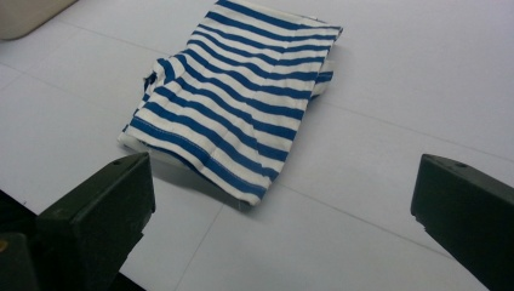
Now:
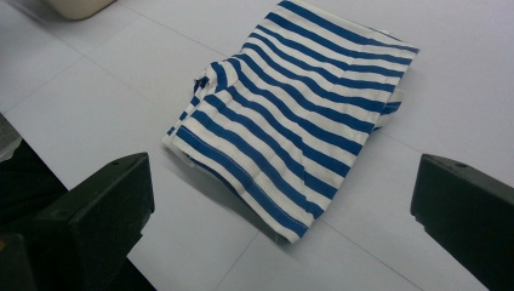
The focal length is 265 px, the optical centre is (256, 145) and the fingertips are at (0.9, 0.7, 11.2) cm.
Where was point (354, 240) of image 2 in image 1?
[310, 195]
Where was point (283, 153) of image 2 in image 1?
[235, 129]
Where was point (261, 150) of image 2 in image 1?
[214, 129]
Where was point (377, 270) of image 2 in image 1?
[333, 216]
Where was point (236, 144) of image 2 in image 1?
[190, 126]
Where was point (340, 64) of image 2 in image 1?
[277, 49]
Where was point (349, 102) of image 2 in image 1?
[288, 77]
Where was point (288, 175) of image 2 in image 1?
[242, 148]
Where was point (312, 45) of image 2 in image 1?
[251, 36]
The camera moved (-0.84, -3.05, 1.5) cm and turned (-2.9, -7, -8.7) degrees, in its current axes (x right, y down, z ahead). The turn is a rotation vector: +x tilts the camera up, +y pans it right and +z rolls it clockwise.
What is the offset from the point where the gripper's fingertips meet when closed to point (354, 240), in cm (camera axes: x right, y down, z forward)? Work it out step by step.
Match in image 1: (310, 195)
Lens distortion: small
Corrected for the turn = (310, 195) rotated by (2.9, 7, 8.7) degrees = (336, 193)
Disparity in y = 193 - 240 = -47 px
Pixels from centre = 193 - 145 = 48 px
Depth = (focal length * move down - pixels from centre * move ahead) / disparity = (265 * (-3.05) - 48 * 1.5) / (-47) = (-808.25 - 72) / (-47) = -880.25 / (-47) = 18.7 cm
Right of the camera = (x - centre x) * depth / focal length = (354 - 256) * 18.7 / 265 = 6.9 cm
Down from the camera = (y - centre y) * depth / focal length = (240 - 145) * 18.7 / 265 = 6.7 cm
Offset = (right, down, depth) - fingertips = (6.9, 6.7, 18.7) - (0.9, 0.7, 11.2) = (6.0, 6.0, 7.5) cm
Would the fingertips close on that exact spot? no
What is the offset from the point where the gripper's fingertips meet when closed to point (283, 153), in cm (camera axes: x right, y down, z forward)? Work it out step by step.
Match in image 1: (235, 129)
Lens distortion: small
Corrected for the turn = (235, 129) rotated by (2.9, 7, 8.7) degrees = (271, 115)
Disparity in y = 115 - 153 = -38 px
Pixels from centre = 115 - 145 = -30 px
Depth = (focal length * move down - pixels from centre * move ahead) / disparity = (265 * (-3.05) - (-30) * 1.5) / (-38) = (-808.25 - (-45)) / (-38) = -763.25 / (-38) = 20.1 cm
Right of the camera = (x - centre x) * depth / focal length = (283 - 256) * 20.1 / 265 = 2.0 cm
Down from the camera = (y - centre y) * depth / focal length = (153 - 145) * 20.1 / 265 = 0.6 cm
Offset = (right, down, depth) - fingertips = (2.0, 0.6, 20.1) - (0.9, 0.7, 11.2) = (1.1, -0.1, 8.9) cm
Would the fingertips close on that exact spot? no
